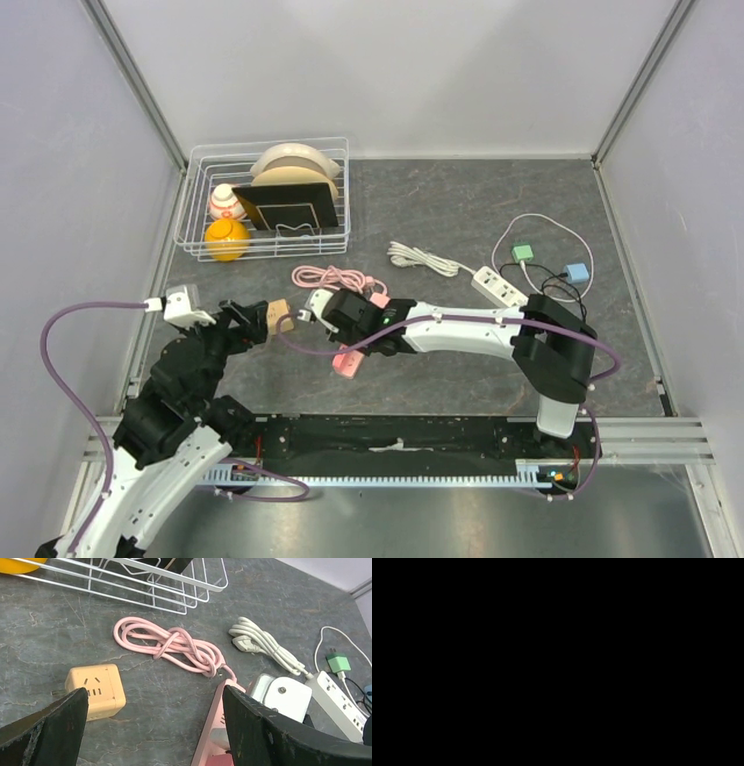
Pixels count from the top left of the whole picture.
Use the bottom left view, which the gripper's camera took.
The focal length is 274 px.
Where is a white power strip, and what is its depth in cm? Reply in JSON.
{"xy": [338, 705], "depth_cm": 54.3}
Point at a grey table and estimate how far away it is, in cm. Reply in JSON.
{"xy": [15, 639], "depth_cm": 35.4}
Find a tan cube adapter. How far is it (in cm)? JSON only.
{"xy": [95, 691], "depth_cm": 31.1}
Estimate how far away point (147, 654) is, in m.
0.43
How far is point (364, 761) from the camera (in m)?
0.05
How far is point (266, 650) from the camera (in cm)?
52.4
